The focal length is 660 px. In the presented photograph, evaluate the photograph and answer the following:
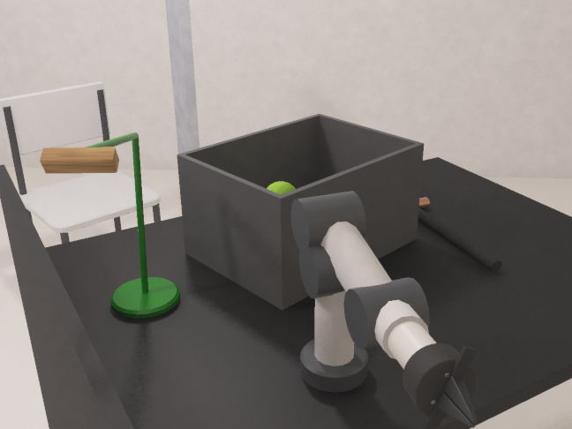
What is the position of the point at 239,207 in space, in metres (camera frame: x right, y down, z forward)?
(-0.084, -0.012, 1.187)

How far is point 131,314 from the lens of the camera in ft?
3.802

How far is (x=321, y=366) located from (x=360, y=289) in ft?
0.643

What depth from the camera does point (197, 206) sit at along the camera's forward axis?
129.4cm

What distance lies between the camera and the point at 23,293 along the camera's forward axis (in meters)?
1.353

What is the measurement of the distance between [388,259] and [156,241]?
1.648ft

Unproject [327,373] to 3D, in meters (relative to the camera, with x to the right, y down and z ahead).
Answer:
(0.061, 0.236, 0.970)

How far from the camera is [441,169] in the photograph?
180.1 cm

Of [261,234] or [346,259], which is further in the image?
[261,234]

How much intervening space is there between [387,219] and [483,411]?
47.6 centimetres

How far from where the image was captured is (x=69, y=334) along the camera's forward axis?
796mm

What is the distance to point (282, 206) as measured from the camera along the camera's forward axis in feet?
3.615

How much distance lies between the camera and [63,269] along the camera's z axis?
1.329 meters

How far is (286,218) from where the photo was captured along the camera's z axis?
1117 millimetres

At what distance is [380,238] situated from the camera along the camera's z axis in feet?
4.379

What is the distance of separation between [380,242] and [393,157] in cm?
17.9

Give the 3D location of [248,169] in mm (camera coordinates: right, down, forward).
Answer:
(-81, -98, 1419)

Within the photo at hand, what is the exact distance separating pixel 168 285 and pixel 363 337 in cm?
50.9

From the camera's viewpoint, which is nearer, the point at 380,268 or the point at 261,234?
the point at 380,268

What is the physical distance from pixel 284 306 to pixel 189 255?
28.6cm
